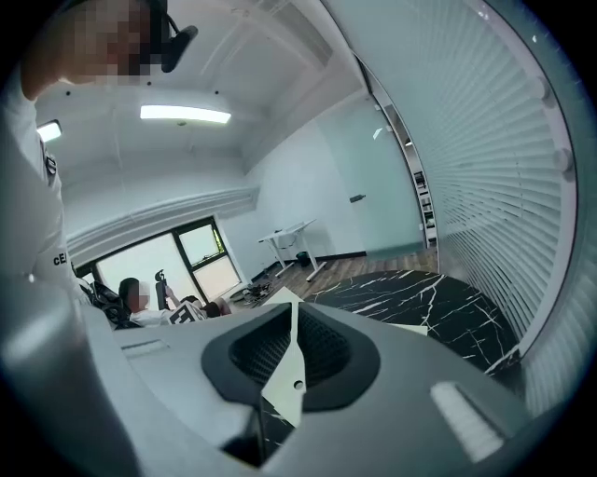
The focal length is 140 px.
From where the camera sits, does the spot at pixel (291, 252) lie nearer than the spot at pixel (328, 278)? Write 1 for yes and 0 for no.
Answer: 0
I'd like to know how much farther the spot at pixel (270, 218) is than the spot at pixel (190, 183) from where the camera is.
Answer: 0.92 m
How far into the scene is the spot at pixel (280, 110), counting from the camera?
Answer: 2.23 m
